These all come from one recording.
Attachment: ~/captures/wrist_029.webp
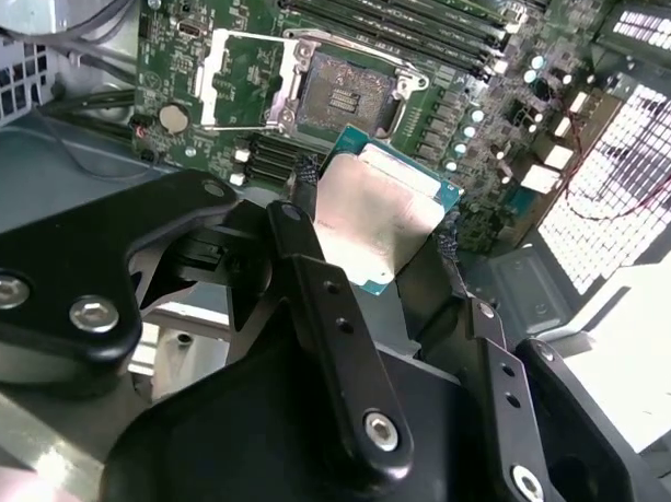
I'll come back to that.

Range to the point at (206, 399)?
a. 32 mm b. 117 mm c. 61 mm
c
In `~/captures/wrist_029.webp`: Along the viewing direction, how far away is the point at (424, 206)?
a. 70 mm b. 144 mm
b
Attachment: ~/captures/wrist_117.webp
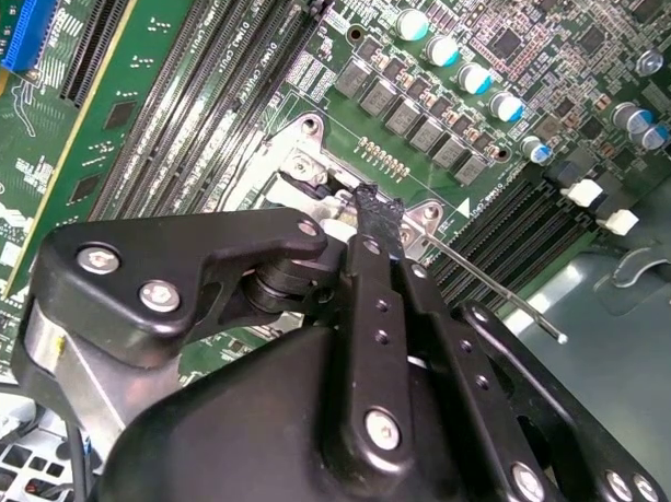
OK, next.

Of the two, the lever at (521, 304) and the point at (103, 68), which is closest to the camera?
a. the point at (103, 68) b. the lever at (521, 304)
a
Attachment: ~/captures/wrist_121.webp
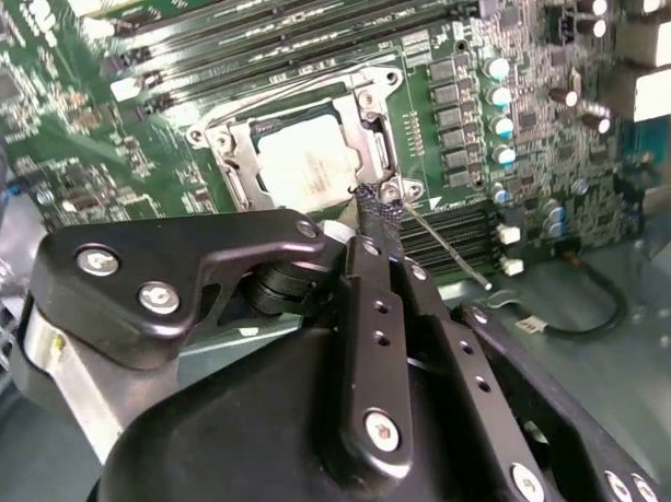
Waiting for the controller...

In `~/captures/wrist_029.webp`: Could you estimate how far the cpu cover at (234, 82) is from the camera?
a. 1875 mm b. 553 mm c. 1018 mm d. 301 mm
d
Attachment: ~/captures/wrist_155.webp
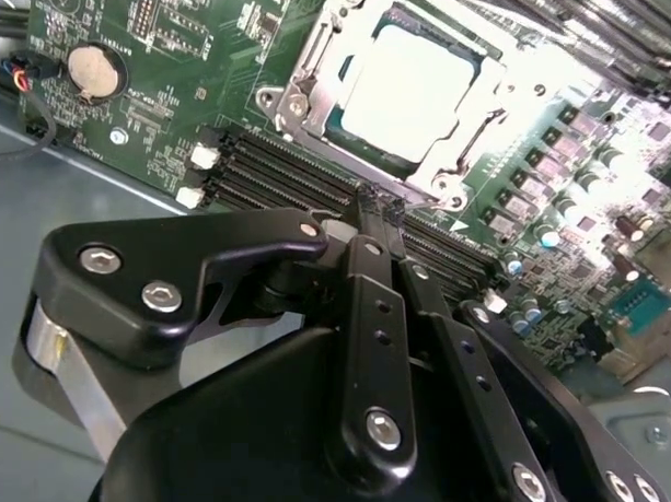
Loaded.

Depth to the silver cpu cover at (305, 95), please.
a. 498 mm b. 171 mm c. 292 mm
b
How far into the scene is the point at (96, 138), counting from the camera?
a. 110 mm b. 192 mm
b
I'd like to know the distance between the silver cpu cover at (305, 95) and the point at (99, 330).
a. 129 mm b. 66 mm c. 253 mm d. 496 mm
a
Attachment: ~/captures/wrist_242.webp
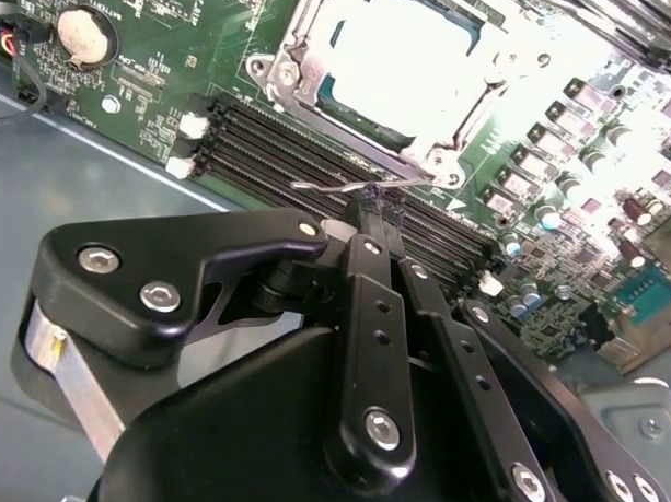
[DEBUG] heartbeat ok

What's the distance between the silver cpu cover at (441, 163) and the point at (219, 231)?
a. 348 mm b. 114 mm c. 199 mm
b
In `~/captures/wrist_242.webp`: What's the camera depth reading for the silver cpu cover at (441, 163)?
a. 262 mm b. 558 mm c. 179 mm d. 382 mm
c
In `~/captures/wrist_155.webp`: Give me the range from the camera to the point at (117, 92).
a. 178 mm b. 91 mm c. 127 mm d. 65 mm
a
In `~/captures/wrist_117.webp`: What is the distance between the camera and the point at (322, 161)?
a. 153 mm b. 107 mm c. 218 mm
a
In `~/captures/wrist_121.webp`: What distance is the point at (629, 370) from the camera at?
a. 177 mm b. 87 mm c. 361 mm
a
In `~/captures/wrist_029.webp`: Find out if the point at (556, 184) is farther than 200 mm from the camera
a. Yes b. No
a
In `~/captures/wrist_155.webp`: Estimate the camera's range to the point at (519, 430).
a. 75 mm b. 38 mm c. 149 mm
a
